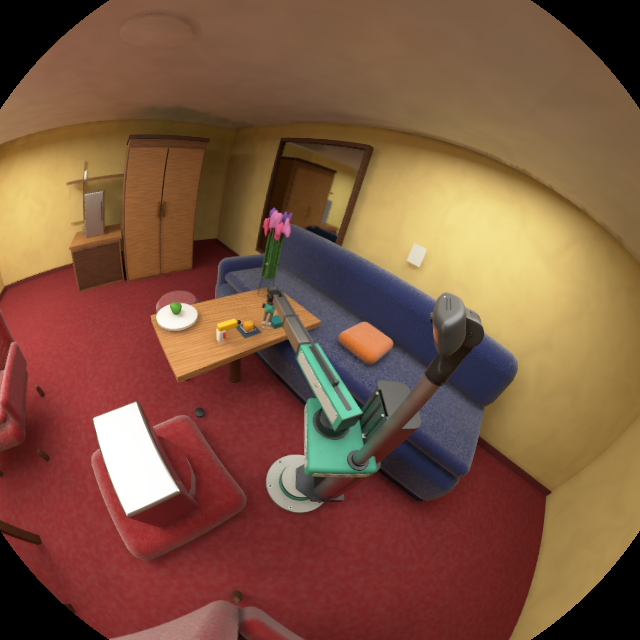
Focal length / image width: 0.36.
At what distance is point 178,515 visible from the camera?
77.5 cm

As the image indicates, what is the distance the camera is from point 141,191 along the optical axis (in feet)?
7.077

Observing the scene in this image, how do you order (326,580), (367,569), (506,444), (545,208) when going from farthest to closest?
1. (506,444)
2. (545,208)
3. (367,569)
4. (326,580)

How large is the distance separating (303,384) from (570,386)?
8.839 feet

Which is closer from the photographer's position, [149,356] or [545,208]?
[545,208]

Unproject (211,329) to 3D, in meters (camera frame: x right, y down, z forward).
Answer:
(-0.767, 0.067, 1.510)

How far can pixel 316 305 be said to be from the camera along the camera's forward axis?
2.332 meters

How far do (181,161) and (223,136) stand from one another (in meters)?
1.869

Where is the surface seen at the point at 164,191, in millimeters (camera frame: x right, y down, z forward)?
(-2229, -1842, 2424)

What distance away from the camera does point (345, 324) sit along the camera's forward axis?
2185mm

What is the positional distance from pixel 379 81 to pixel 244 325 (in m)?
2.001

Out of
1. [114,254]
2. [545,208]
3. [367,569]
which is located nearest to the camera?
[367,569]

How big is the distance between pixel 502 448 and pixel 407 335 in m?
1.971

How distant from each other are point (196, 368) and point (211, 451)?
0.632 m

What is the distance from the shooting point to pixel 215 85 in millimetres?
1239

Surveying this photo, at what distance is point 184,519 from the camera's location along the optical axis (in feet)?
2.666

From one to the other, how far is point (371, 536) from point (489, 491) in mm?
1488

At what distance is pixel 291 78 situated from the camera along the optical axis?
43.95 inches

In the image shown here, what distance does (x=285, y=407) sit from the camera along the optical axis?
198.5cm

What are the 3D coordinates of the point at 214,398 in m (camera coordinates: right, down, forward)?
(-0.936, 0.697, 1.823)

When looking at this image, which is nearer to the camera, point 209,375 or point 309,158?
point 209,375

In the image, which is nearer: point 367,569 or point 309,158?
point 367,569

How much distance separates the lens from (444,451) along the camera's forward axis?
1223mm
